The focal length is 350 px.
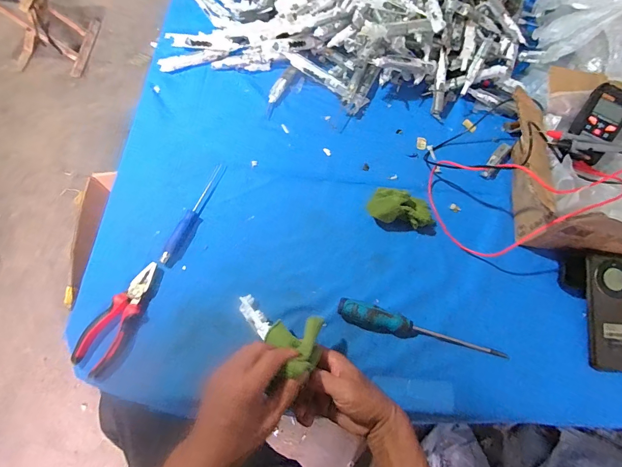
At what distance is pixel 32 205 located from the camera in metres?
1.237

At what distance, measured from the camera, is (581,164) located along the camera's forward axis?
0.521 meters

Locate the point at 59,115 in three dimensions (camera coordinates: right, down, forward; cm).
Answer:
(-101.7, -47.7, 141.7)

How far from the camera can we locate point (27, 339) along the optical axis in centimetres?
106.7

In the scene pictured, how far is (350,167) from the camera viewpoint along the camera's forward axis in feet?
1.986

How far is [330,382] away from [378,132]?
44.2cm

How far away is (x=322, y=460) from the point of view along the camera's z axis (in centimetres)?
98.2

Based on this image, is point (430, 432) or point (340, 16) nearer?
point (340, 16)

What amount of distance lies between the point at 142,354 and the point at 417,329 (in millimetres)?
386

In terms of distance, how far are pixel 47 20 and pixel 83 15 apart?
0.548 feet

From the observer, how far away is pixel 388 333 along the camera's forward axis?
1.587 ft

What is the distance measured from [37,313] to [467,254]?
4.078 ft

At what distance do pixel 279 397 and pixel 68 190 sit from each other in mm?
1289

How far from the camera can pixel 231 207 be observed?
0.571 m

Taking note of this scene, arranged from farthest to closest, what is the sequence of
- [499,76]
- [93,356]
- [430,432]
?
[430,432] > [499,76] > [93,356]

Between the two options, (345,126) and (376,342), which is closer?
(376,342)

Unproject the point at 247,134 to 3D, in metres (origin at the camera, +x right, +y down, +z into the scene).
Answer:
(-0.114, -0.177, 0.624)

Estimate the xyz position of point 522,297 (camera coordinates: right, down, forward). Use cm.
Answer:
(31.9, 9.7, 52.0)

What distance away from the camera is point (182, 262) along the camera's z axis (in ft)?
1.742

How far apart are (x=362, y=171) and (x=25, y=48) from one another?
1.636m

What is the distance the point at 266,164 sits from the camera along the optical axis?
1.973ft

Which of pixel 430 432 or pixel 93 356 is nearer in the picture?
pixel 93 356

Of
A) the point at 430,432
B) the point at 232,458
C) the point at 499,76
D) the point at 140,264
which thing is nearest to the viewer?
the point at 232,458
